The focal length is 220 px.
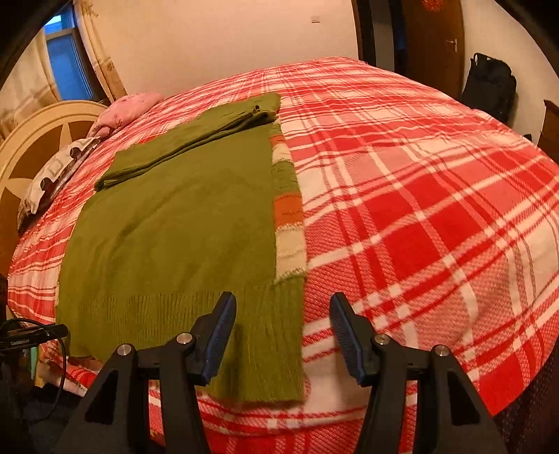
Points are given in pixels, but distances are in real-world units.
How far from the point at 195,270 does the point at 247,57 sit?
229.5cm

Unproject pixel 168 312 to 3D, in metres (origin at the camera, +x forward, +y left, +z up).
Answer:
(0.151, 0.093, -0.059)

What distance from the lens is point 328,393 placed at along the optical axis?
9.5 cm

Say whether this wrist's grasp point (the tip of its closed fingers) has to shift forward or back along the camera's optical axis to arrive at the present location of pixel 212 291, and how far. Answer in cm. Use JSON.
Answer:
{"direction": "forward", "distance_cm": 2.1}

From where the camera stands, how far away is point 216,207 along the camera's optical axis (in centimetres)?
19.8

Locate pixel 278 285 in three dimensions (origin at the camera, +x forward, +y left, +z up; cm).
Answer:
(13.8, 0.2, -2.9)

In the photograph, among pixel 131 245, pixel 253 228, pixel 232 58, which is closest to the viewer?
pixel 253 228

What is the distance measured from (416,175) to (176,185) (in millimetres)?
266

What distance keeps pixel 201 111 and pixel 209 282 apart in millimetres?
587

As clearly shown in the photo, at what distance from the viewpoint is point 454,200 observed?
11.8 centimetres

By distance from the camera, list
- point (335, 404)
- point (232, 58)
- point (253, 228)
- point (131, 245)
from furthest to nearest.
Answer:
point (232, 58) > point (131, 245) > point (253, 228) > point (335, 404)

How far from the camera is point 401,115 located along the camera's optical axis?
0.27 metres

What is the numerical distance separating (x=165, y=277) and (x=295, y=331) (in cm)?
12.3

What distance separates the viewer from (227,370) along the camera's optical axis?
0.378ft

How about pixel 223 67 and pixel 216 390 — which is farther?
pixel 223 67

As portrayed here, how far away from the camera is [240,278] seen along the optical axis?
0.15 meters

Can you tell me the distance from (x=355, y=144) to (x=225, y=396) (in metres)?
0.27

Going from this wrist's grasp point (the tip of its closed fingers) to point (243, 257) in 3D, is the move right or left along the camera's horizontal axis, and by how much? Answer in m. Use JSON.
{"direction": "left", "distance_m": 0.030}

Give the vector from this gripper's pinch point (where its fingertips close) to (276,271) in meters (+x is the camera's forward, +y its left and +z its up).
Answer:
(0.015, 0.005, 0.015)

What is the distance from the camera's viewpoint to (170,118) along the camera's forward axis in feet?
1.88

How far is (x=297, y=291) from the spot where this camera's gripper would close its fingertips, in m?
0.01

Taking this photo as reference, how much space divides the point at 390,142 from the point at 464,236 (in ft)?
0.51

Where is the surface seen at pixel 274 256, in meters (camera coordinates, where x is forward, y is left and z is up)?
(0.151, 0.005, -0.011)

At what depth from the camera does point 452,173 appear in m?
0.13

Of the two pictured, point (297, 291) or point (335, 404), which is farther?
point (297, 291)

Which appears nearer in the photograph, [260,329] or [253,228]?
[260,329]

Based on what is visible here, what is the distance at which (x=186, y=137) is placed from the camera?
13.94 inches
